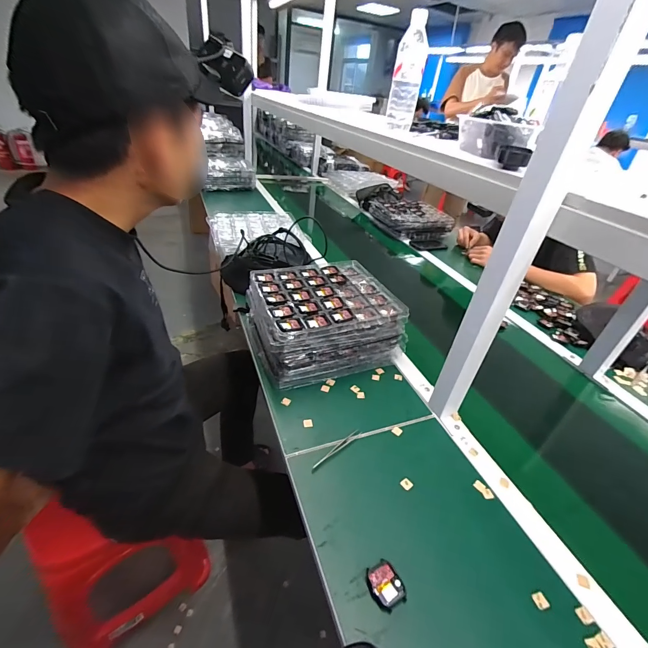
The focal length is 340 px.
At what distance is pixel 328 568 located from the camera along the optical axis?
43.9 centimetres

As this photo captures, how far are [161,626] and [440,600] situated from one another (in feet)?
2.803

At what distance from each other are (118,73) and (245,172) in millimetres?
1494

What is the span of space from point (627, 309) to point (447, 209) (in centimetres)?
93.0

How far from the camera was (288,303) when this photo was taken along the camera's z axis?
714mm

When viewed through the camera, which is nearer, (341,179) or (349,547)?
(349,547)

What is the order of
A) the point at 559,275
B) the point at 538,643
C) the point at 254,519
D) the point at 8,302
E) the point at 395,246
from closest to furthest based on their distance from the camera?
the point at 8,302 → the point at 538,643 → the point at 254,519 → the point at 559,275 → the point at 395,246

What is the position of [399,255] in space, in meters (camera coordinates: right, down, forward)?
(0.321, -0.294, 1.450)

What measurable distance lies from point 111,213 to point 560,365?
100.6cm

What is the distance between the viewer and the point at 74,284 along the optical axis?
35.7cm

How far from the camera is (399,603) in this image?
1.348 ft

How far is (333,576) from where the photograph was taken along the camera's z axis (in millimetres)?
433

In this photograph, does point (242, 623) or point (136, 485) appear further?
point (242, 623)

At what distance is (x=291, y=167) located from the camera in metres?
2.716

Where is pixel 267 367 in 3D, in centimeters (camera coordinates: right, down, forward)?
(-11.8, 9.1, 70.8)

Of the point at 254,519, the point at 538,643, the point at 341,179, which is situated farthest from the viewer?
the point at 341,179

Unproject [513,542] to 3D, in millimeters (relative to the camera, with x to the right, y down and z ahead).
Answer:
(267, 308, 480)

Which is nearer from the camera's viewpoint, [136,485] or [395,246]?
[136,485]

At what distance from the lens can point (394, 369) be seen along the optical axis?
0.755m

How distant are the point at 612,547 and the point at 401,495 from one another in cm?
32.5

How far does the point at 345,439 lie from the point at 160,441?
1.176 ft

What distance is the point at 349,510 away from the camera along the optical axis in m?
0.503

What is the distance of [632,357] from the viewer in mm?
832
